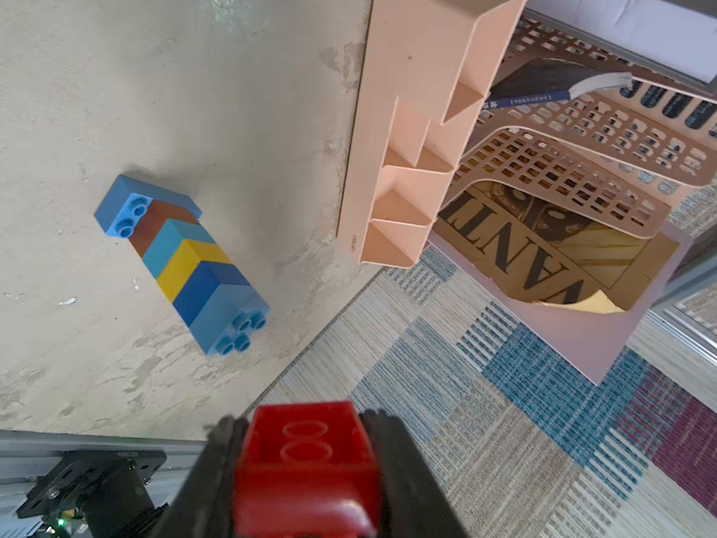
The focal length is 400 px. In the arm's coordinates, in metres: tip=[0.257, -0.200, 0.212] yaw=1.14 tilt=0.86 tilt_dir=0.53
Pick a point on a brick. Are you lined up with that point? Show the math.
Brick: pixel (305, 474)
Spot straight below the gripper: (305, 425)
Gap right in the image ≈ -0.008 m
Gap up in the image ≈ 0.014 m (as if seen from straight overhead; perspective puts the point's pixel below the landing spot)
Image right, in the arm's axes = (cos(yaw), sin(yaw)) = (cos(1.14), sin(1.14)) = (0.418, 0.909)
Image up, in the arm's axes = (-sin(yaw), cos(yaw)) = (-0.909, 0.418)
Move = gap right · image right + gap up · image up = -0.008 · (0.418, 0.909) + 0.014 · (-0.909, 0.418) = (-0.016, -0.001) m
Target = tip + move = (0.257, -0.200) + (-0.016, -0.001) = (0.241, -0.201) m
Length of the move = √((-0.016)² + (-0.001)²) = 0.016 m
Lined up (within 0.02 m)? 0.016 < 0.02, so yes
